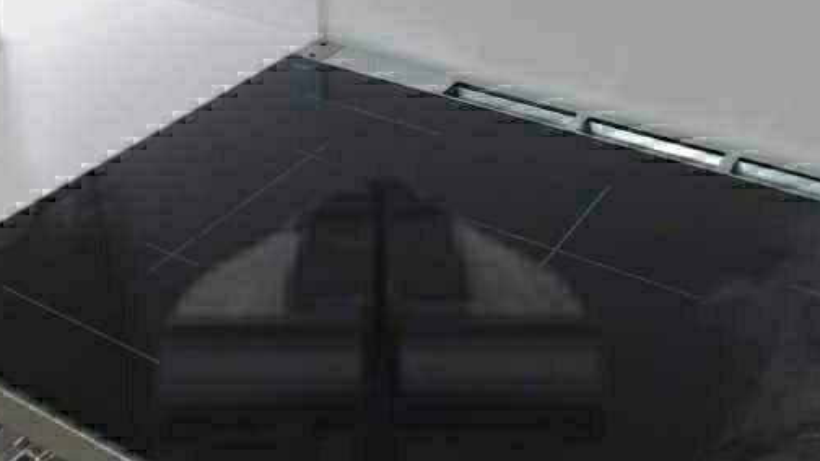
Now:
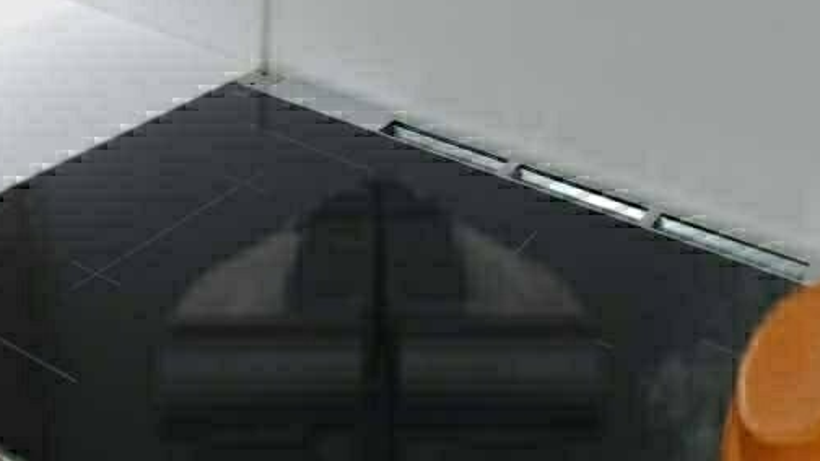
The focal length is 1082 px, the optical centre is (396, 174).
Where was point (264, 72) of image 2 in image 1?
[323, 42]
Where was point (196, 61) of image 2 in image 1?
[254, 37]
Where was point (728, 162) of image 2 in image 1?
[805, 99]
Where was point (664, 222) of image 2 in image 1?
[741, 166]
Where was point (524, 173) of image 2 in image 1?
[594, 126]
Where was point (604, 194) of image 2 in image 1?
[681, 142]
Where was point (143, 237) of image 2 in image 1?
[216, 215]
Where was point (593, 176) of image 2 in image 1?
[670, 124]
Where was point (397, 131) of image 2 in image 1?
[462, 92]
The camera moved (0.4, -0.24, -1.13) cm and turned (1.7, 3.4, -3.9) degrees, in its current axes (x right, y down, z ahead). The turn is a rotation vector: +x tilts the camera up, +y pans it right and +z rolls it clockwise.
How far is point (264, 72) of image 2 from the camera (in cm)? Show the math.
Same point in image 1: (323, 42)
Lens distortion: small
Without the rotation = (323, 42) rotated by (-1.7, -3.4, 3.9) degrees = (267, 67)
Parallax in y = 67 − 72 = -5 px, too small to triangulate
Estimated depth ≈ 119.1 cm
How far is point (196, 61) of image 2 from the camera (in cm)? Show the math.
Same point in image 1: (254, 37)
Lens distortion: small
Without the rotation = (254, 37) rotated by (-1.7, -3.4, 3.9) degrees = (197, 57)
Parallax in y = 57 − 61 = -4 px, too small to triangulate
Estimated depth ≈ 120.0 cm
